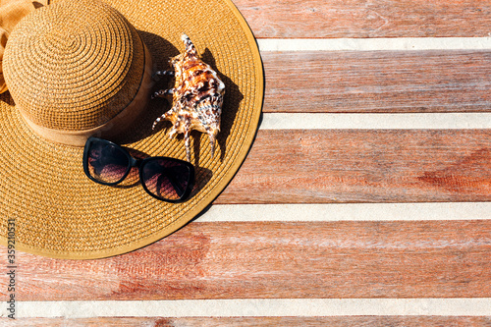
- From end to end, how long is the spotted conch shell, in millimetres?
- Estimated 154 millimetres.
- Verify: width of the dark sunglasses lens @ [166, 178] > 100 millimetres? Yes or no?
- No
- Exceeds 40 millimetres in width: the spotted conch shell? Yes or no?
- Yes
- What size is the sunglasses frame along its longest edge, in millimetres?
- It comes to about 145 millimetres.
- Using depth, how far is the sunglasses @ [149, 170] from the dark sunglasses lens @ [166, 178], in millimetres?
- They're about 23 millimetres apart.
